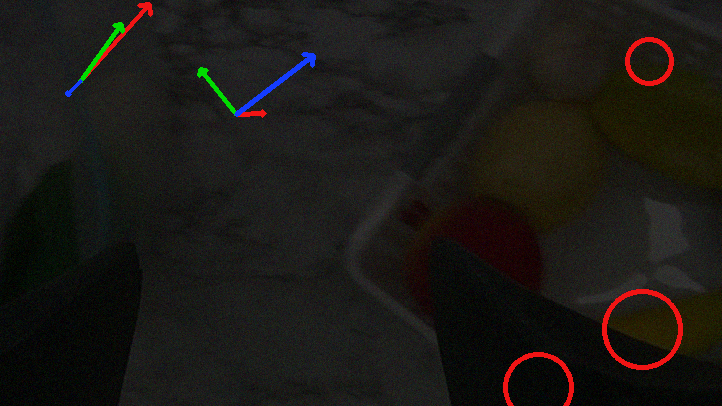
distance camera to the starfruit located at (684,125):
32.1 centimetres
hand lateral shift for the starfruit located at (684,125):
right by 21.1 centimetres
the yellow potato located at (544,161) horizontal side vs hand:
right
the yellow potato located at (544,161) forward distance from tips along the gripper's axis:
13.0 centimetres
